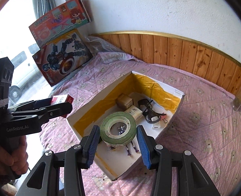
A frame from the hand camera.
- Give the depth of the small dark figurine at pixel (128, 150) relative to the camera. Answer in m.
- about 0.285 m
- I need to know if point (146, 118) is closer than 0.7 m to the camera.
- yes
- Is the brown carton at pixel (124, 101) out past 0.29 m from the camera?
- yes
- Say how far the brown carton at pixel (124, 101) is from the small dark figurine at pixel (128, 150). Answer in m.
- about 0.182 m
- Can you tell how far point (123, 113) is from the camera? Answer in m.
- about 0.132 m
- Which of these two is further from the camera: point (190, 91), point (60, 85)?
- point (60, 85)
